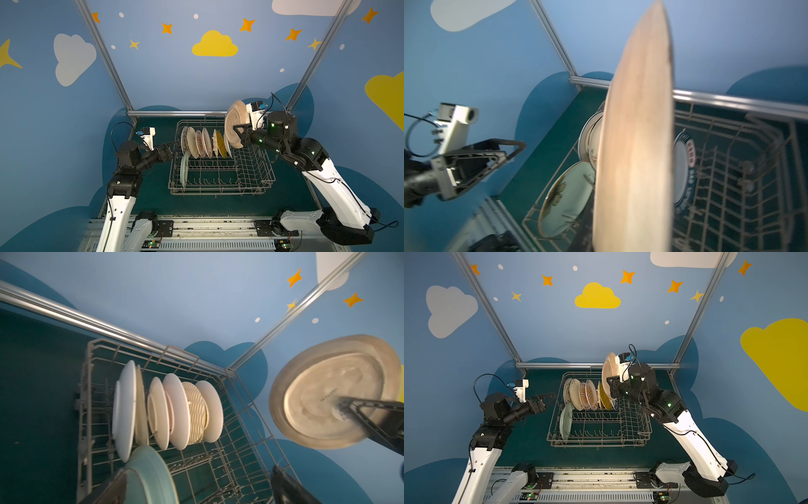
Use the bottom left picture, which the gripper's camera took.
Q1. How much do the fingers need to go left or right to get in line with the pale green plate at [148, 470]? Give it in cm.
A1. 7.1 centimetres left

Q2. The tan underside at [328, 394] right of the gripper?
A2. yes

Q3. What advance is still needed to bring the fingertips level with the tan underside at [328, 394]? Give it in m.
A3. 0.151 metres

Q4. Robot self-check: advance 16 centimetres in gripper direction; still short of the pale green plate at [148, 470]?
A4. no

